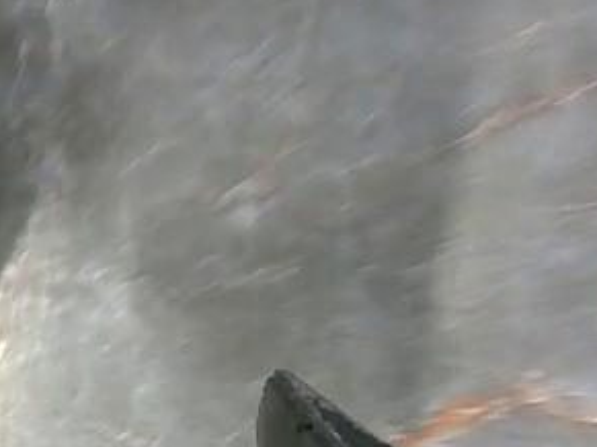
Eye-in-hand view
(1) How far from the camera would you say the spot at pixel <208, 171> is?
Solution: 19.3 centimetres
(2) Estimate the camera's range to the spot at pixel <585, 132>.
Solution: 19.0 centimetres
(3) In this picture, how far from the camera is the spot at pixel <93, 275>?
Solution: 19.8 centimetres
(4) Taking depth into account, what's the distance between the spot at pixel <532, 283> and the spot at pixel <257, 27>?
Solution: 7.7 centimetres
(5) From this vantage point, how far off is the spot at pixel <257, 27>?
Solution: 18.8 centimetres
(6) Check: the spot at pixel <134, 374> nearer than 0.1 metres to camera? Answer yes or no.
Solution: no
